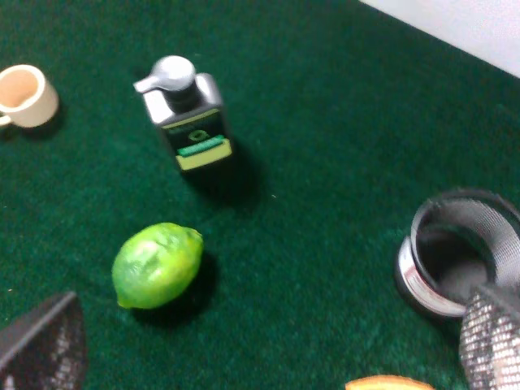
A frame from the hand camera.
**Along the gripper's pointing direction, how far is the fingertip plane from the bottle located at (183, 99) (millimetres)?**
about 296 millimetres

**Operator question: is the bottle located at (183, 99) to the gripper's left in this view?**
yes

